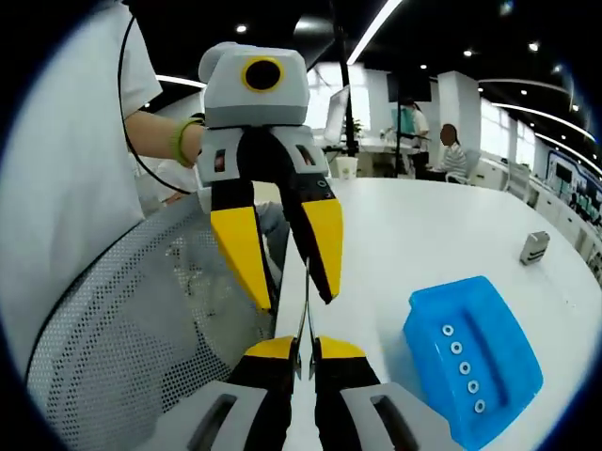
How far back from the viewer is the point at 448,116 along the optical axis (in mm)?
2346

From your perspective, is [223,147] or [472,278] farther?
[472,278]

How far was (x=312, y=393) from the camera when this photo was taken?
5.51 inches

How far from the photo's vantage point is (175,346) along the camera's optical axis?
0.137 meters

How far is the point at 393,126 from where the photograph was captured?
5.109ft

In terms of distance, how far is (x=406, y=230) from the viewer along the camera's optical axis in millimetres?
356

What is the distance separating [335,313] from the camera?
218mm

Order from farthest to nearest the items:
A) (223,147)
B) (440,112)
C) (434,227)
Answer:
(440,112), (434,227), (223,147)

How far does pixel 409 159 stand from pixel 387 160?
394 millimetres

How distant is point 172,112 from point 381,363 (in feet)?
19.048

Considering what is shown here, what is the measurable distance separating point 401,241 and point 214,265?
0.301 meters

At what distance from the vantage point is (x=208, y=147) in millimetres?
106

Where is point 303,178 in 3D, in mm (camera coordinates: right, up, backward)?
(0, 34, -103)

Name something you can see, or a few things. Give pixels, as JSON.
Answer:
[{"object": "thin tweezers", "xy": [307, 292]}]

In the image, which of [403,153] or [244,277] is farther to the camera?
[403,153]

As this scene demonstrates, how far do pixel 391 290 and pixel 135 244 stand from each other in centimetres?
29.1

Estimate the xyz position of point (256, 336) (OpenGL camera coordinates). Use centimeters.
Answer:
(-5.2, -10.6, -19.7)

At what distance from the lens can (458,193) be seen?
1.798ft
